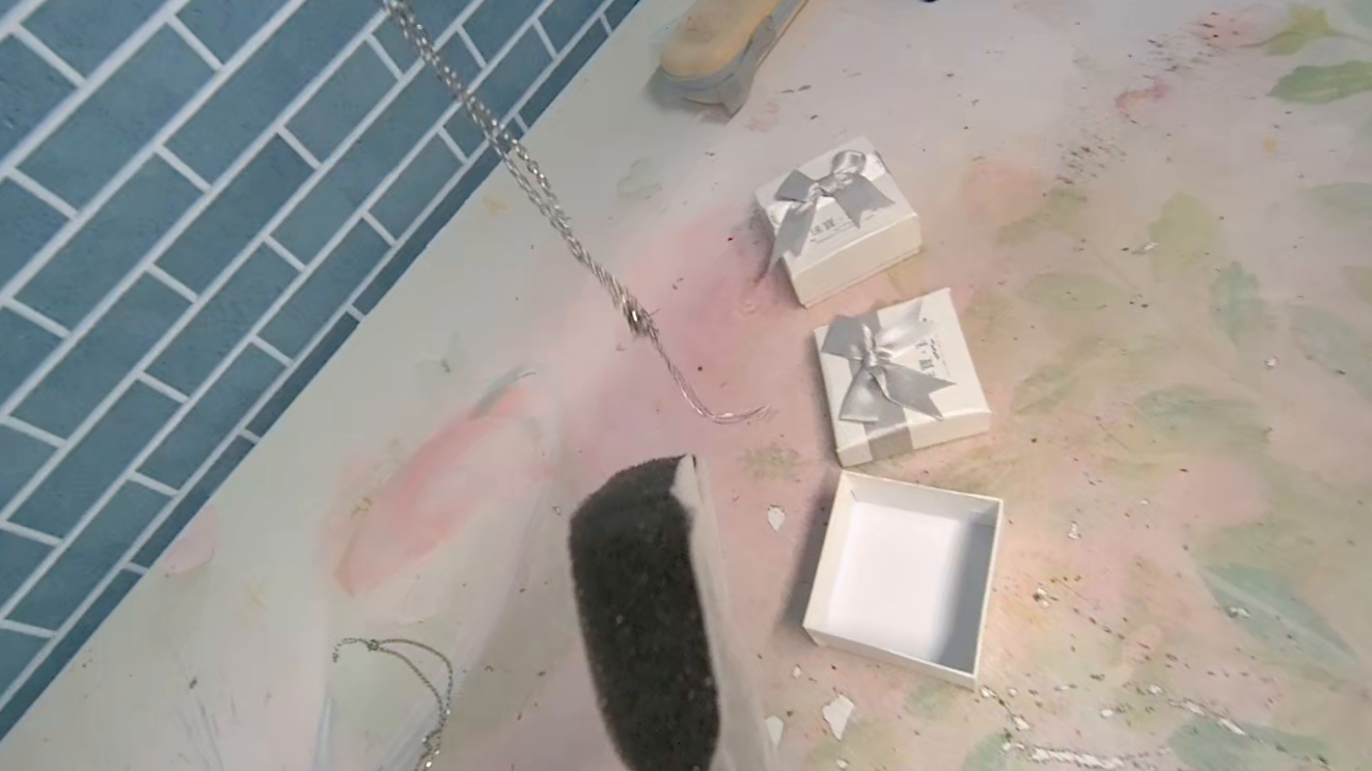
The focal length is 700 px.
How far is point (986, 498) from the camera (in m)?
0.296
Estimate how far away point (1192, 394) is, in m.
0.318
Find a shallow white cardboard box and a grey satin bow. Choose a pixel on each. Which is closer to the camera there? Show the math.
Shallow white cardboard box: pixel (845, 255), depth ≈ 38.8 cm
Grey satin bow: pixel (886, 389), depth ≈ 34.4 cm
Depths: 34.4 < 38.8
Closer: grey satin bow
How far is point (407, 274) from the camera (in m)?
0.576
